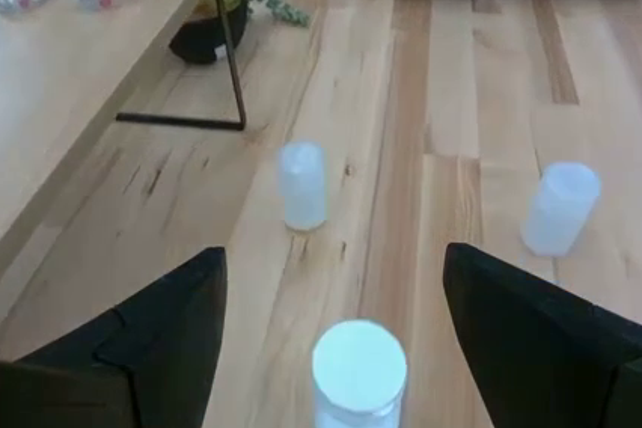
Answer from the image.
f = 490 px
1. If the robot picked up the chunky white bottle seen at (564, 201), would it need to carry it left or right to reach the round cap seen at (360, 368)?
left
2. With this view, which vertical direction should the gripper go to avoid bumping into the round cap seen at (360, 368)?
up
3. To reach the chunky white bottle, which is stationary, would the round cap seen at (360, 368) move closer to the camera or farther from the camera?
farther
